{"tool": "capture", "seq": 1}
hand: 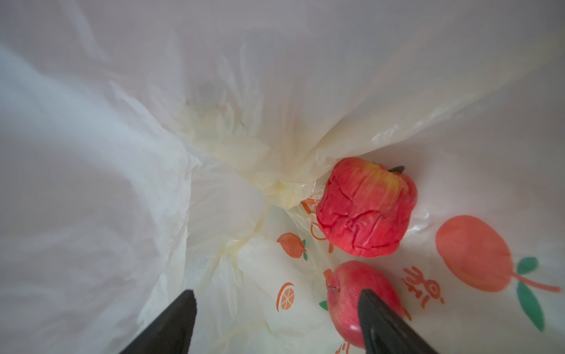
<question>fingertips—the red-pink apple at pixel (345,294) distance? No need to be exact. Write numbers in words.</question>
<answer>four inches</answer>
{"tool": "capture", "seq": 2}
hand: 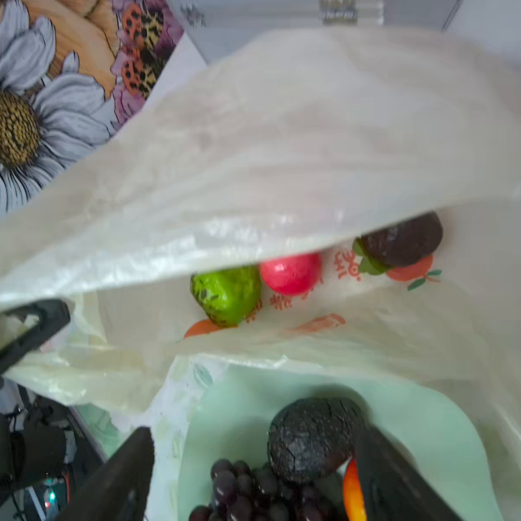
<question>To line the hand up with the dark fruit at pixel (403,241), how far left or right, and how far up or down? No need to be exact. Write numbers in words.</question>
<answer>five inches right, then zero inches up</answer>
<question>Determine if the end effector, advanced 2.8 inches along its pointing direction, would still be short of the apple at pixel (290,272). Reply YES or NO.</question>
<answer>YES</answer>
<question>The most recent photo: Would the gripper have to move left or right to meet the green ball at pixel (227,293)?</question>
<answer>left</answer>
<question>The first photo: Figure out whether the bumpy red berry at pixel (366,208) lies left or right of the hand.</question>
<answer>right</answer>
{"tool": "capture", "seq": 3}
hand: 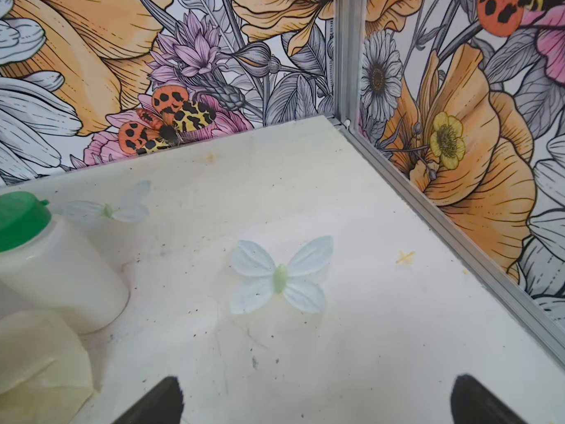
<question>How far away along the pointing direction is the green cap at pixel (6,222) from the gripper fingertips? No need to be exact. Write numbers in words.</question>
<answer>four inches</answer>
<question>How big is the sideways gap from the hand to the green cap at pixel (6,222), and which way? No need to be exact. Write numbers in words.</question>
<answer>seven inches left</answer>
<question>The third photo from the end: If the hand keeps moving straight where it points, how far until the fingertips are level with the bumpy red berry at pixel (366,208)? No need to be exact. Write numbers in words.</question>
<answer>two inches</answer>
